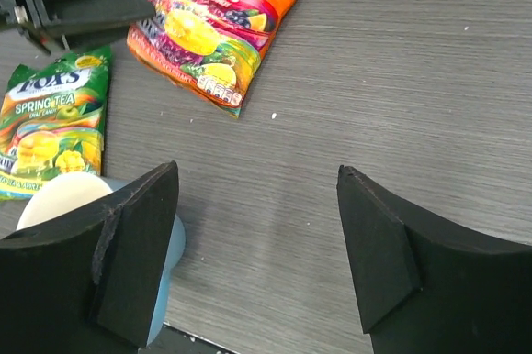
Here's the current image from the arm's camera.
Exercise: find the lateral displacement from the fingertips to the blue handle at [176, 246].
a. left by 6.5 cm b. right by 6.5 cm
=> a
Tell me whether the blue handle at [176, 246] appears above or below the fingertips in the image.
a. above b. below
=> b
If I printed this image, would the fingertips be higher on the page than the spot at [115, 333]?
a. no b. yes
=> b
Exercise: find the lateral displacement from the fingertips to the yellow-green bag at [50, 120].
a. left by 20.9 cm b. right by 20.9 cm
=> a
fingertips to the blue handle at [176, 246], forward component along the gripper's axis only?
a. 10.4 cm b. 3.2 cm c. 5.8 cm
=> b
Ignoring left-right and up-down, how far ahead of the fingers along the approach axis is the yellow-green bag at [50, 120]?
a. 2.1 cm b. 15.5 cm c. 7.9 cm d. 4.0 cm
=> b
